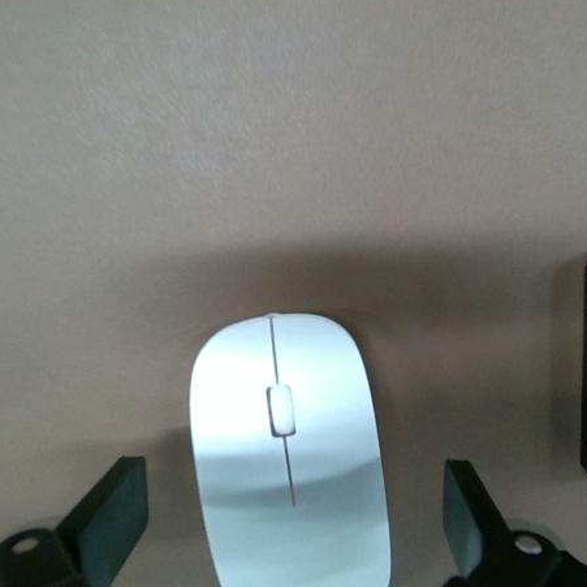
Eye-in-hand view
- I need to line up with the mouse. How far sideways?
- 0.3 cm to the left
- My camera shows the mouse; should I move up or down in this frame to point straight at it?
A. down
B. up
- B.
